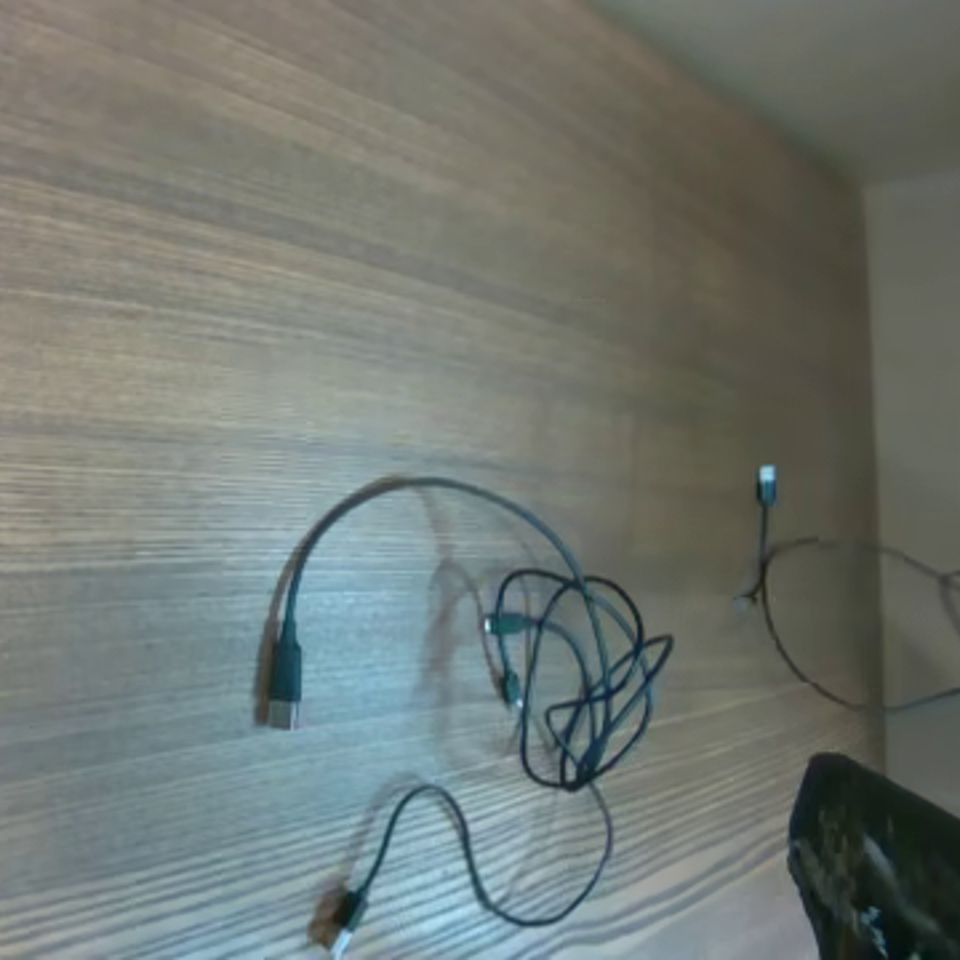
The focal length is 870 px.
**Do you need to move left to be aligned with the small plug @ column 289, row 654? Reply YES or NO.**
YES

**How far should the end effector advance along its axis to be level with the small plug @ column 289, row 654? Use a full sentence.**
The small plug @ column 289, row 654 lies ahead of the gripper tips, along the gripper axis, by 254 mm.

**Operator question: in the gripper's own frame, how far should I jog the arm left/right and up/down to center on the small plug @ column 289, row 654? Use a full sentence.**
The alignment correction needed for the small plug @ column 289, row 654 in gripper coordinates is 48 mm to the left and 176 mm down.

